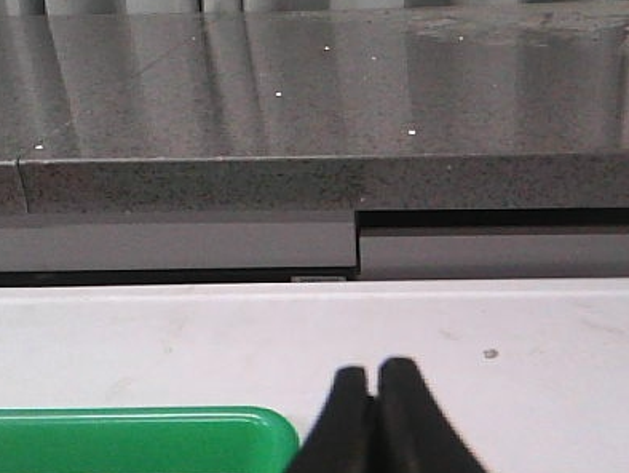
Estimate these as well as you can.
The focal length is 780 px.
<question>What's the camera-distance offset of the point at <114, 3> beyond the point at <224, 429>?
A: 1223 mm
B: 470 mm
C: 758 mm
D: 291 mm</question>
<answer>C: 758 mm</answer>
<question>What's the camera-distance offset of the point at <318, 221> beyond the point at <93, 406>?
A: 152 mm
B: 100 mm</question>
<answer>B: 100 mm</answer>
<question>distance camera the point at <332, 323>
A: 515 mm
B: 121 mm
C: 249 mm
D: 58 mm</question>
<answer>A: 515 mm</answer>
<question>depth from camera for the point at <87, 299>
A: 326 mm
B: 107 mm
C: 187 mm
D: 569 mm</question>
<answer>D: 569 mm</answer>
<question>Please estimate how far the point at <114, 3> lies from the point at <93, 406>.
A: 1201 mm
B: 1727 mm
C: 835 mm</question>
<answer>C: 835 mm</answer>
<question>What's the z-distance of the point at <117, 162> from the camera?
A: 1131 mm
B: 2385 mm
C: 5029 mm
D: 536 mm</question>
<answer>D: 536 mm</answer>
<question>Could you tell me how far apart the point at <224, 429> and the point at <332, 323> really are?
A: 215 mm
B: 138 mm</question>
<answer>B: 138 mm</answer>
